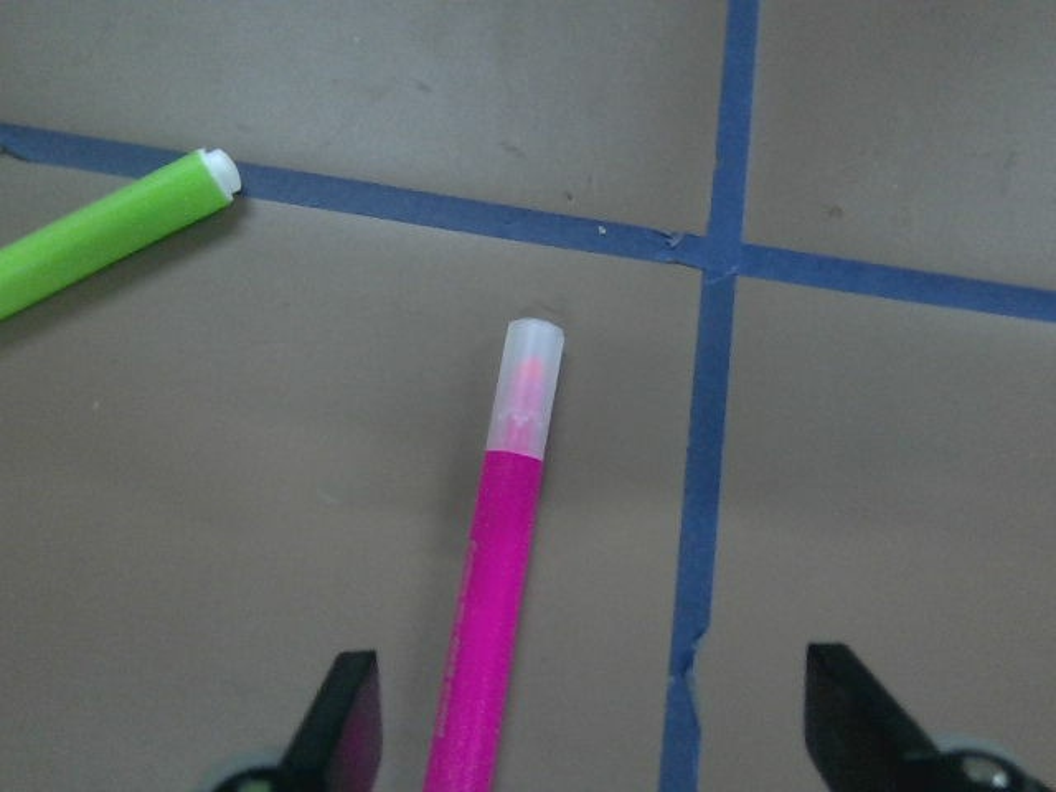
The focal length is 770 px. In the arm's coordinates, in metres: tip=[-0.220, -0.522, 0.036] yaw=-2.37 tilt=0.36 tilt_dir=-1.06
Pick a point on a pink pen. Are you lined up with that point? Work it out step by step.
Pink pen: at (464, 751)
Going straight down, the gripper lands at: (564, 654)
Gap right in the image ≈ -0.025 m
Gap up in the image ≈ -0.020 m
Image right, in the arm's axes = (cos(yaw), sin(yaw)) = (cos(-2.37), sin(-2.37)) = (-0.717, -0.697)
Image up, in the arm's axes = (-sin(yaw), cos(yaw)) = (0.697, -0.717)
Move = gap right × image right + gap up × image up = -0.025 × (-0.717, -0.697) + (-0.020) × (0.697, -0.717) = (0.004, 0.032) m
New position = tip + move = (-0.220, -0.522) + (0.004, 0.032) = (-0.216, -0.490) m
Length of the move = √(0.004² + 0.032²) = 0.032 m
Lined up (within 0.02 m)? 0.032 ≥ 0.02, so no
